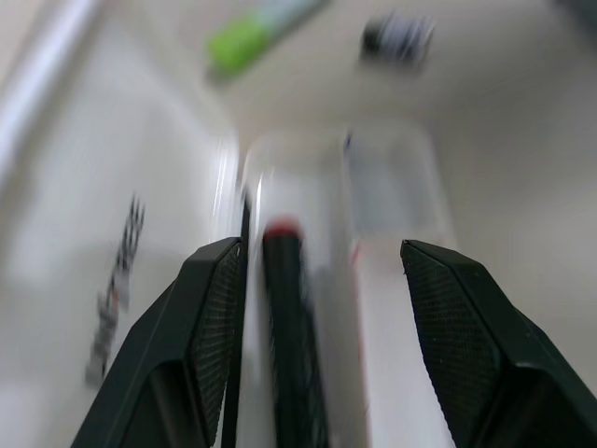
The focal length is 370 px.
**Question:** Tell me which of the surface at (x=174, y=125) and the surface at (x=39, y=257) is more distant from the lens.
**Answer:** surface at (x=174, y=125)

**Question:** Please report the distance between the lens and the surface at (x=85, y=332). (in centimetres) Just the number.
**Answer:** 8.2

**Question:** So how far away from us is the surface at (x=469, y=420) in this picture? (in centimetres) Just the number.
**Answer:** 6.6

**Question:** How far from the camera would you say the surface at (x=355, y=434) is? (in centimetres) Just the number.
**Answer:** 11.8

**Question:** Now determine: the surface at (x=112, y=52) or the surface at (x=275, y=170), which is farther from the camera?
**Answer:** surface at (x=275, y=170)

